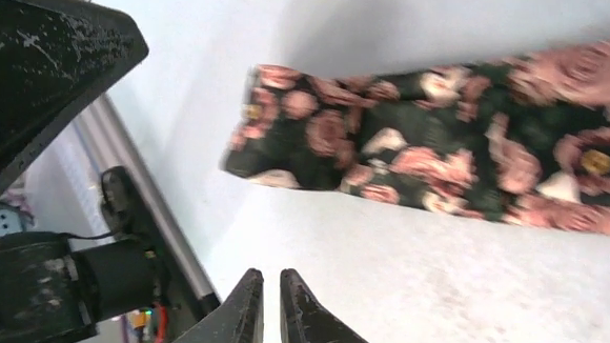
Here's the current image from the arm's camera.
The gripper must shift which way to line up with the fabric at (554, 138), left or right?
Right
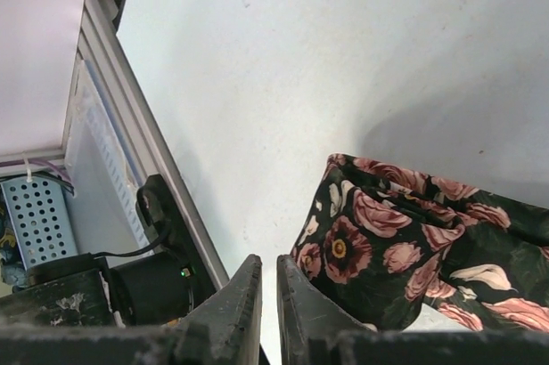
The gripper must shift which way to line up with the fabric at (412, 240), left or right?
Right
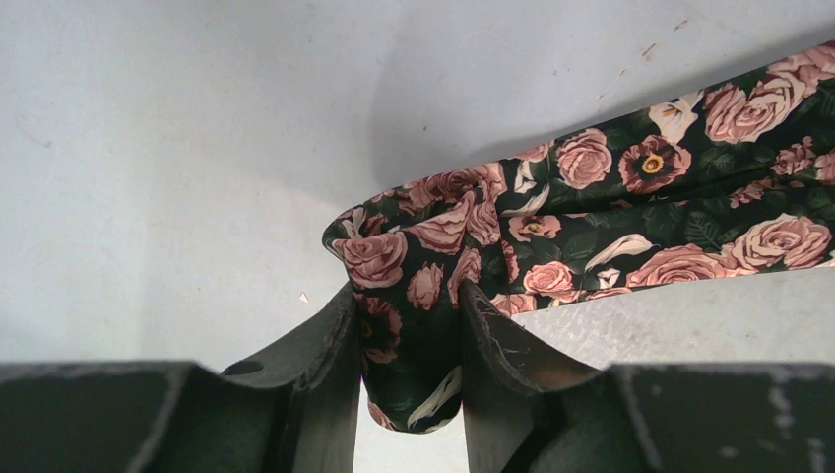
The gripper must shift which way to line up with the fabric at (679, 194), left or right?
Right
